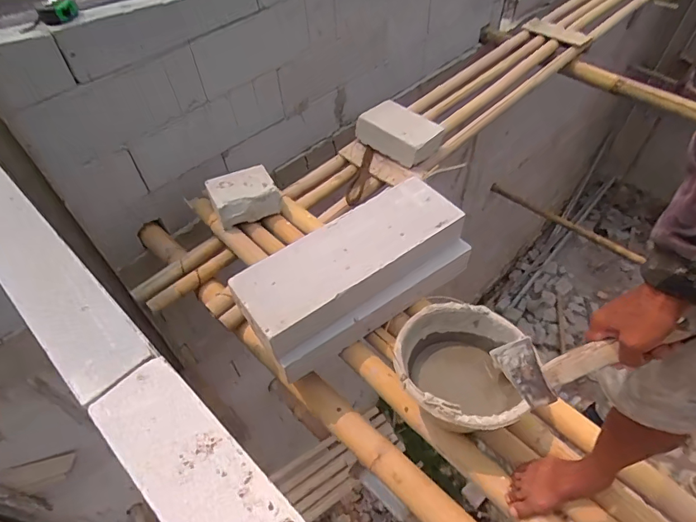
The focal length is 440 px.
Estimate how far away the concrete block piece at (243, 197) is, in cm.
141.1
